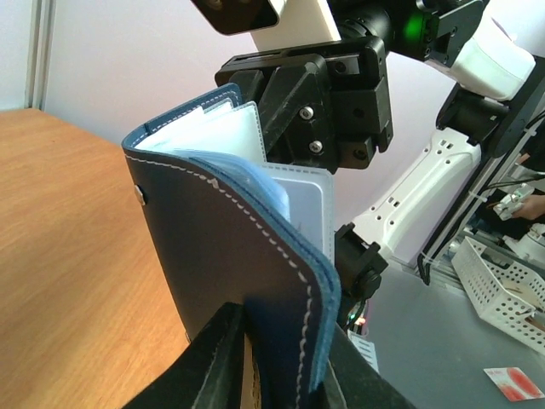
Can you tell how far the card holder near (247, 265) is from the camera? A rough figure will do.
About 8 cm.
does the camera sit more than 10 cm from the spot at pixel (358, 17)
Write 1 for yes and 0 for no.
1
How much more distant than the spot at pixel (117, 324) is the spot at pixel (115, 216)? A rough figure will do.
About 16 cm.
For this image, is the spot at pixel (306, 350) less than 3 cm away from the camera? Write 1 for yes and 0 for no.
0
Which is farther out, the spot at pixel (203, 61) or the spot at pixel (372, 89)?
The spot at pixel (203, 61).
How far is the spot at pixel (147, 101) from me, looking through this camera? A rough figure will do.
About 75 cm.
